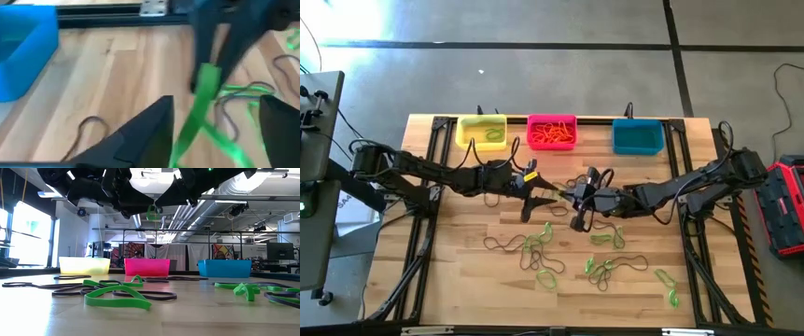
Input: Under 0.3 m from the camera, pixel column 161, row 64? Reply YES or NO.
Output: NO
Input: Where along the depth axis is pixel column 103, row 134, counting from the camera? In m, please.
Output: 0.347 m
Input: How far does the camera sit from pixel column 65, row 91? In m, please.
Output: 0.419 m
